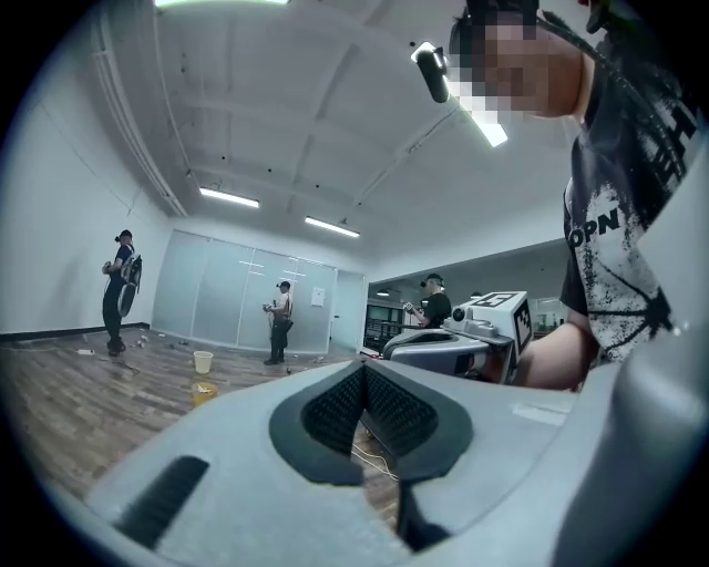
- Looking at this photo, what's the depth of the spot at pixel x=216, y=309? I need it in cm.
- 306.4 centimetres.
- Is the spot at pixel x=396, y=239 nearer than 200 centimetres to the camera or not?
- no
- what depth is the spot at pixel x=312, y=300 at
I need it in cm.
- The spot at pixel x=312, y=300 sits about 429.0 centimetres away.
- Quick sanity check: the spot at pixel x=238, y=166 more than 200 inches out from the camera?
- no
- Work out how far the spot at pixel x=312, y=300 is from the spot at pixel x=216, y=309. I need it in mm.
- Roughly 2342 millimetres in a straight line.
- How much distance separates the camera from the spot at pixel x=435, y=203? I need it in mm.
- 3289 millimetres.
